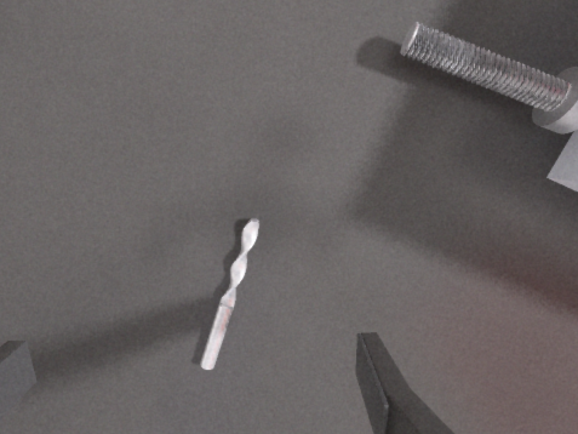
What's the camera's distance to the bolt near x=508, y=78?
13.0 cm.
The spot at pixel x=319, y=296 is less than 7.3 cm from camera, true? Answer yes or no.
No.
how far is the bolt near x=508, y=78 from the spot at pixel x=326, y=5 in real life
7.4 cm.
The spot at pixel x=325, y=375 and the spot at pixel x=319, y=296: distance?
4.3 cm.
What's the range from the camera to the spot at pixel x=326, y=5?
13.8 cm.
Is the spot at pixel x=325, y=375 further away from the camera than the spot at pixel x=127, y=34? Answer yes or no.
Yes.
What's the distance to the spot at pixel x=200, y=180 from the camera position?
15.2 cm.
